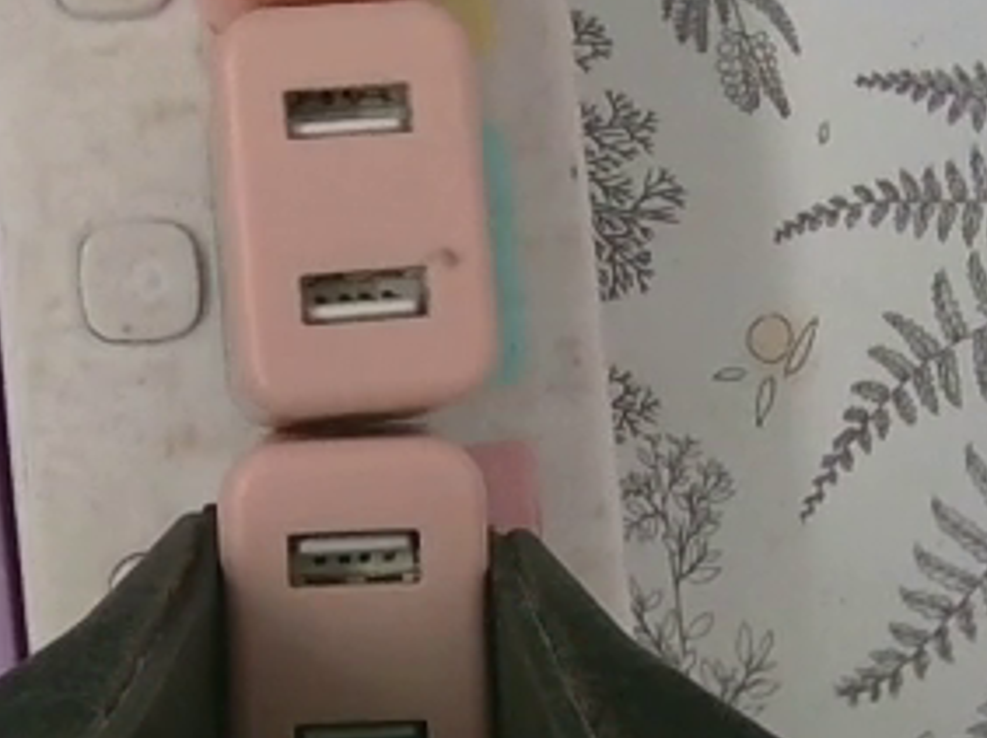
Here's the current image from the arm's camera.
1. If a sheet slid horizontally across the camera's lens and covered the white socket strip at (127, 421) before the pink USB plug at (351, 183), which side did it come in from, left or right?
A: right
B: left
B
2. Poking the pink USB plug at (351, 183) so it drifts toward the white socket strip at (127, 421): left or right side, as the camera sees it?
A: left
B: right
B
